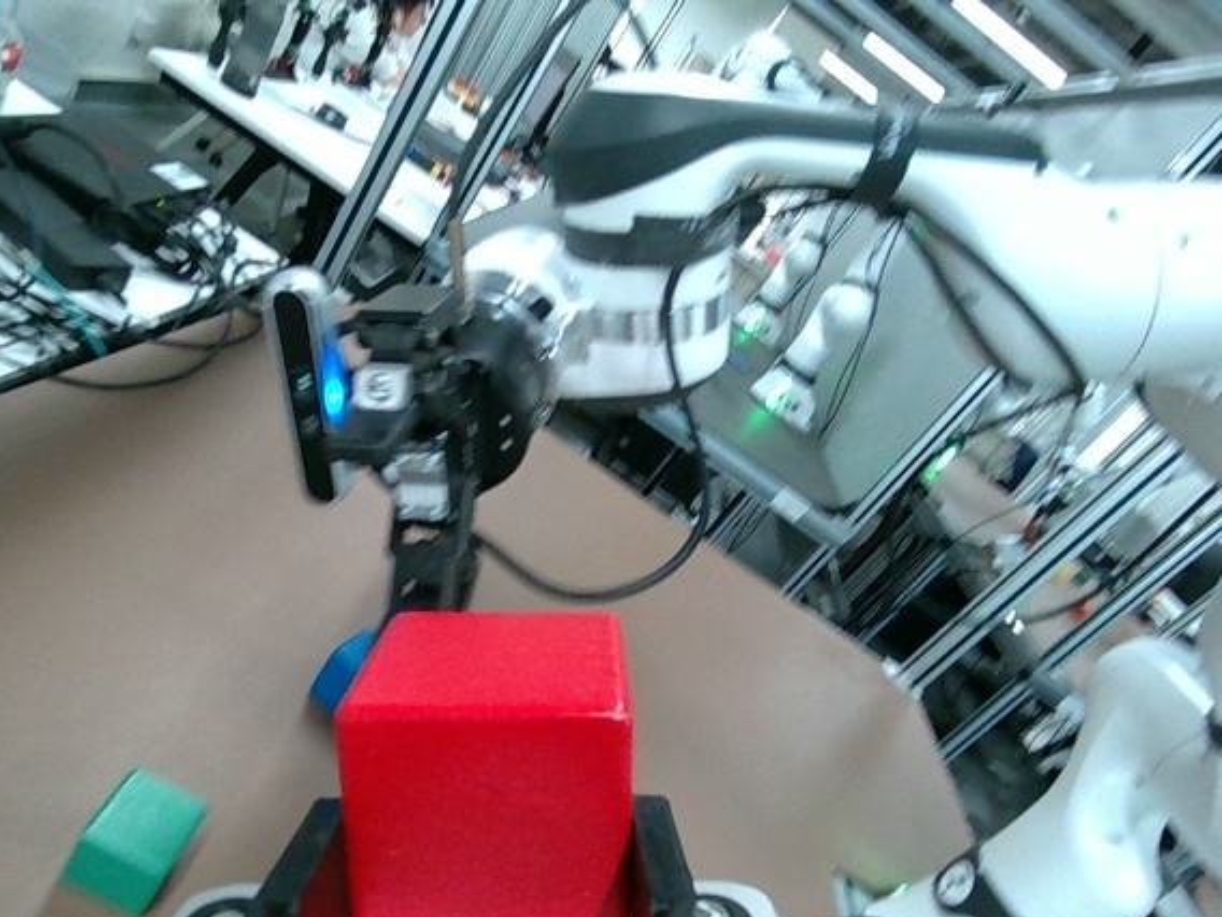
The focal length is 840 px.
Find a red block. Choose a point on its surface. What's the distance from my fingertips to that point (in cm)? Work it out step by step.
Where the fingertips would meet: pixel (487, 841), depth ≈ 16.4 cm
Red block: pixel (482, 722), depth ≈ 13.4 cm
Forward = object depth − fingertip depth = 13.4 − 16.4 = -3.0 cm
Right of the fingertips ≈ 0.1 cm
Down from the fingertips ≈ -3.1 cm
Total distance = √(forward² + right² + down²) = √((-3.0)² + 0.1² + (-3.1)²) = 4.3 cm
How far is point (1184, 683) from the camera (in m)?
0.698
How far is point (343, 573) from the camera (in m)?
0.806
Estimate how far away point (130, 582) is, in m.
0.650
